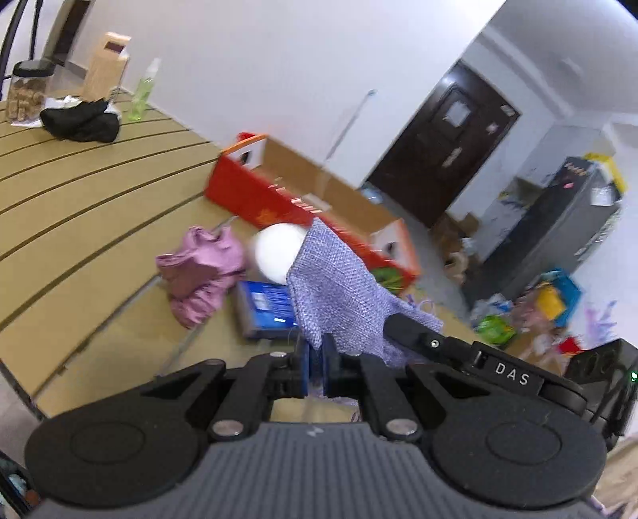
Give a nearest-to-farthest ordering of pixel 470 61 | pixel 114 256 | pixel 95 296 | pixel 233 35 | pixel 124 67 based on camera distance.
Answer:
pixel 95 296 < pixel 114 256 < pixel 124 67 < pixel 233 35 < pixel 470 61

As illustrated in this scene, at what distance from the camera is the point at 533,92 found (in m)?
2.541

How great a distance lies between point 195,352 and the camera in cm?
21.7

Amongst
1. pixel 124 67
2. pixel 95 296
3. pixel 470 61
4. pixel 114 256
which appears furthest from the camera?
pixel 470 61

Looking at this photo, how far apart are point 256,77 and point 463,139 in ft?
9.328

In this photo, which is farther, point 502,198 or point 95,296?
point 502,198

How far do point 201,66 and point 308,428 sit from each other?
6.452 ft

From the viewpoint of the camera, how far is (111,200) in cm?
27.5

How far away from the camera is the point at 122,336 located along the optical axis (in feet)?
0.610

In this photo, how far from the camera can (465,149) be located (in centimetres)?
319.1

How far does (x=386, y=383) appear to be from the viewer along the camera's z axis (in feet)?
0.268

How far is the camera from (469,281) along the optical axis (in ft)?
8.419

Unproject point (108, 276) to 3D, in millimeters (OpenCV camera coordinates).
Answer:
(-180, 7, 213)

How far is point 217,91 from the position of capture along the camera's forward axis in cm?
146.6

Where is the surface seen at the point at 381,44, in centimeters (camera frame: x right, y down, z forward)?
(33.8, -114.9, 119.2)

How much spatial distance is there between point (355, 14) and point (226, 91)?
2.799ft

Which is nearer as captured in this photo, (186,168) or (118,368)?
(118,368)

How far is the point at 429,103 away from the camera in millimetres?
3069

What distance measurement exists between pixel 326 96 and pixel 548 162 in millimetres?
2858

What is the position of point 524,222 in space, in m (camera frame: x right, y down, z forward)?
(1.888, -0.411, 2.191)

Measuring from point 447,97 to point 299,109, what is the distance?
2603 mm

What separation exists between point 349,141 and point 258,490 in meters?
1.606
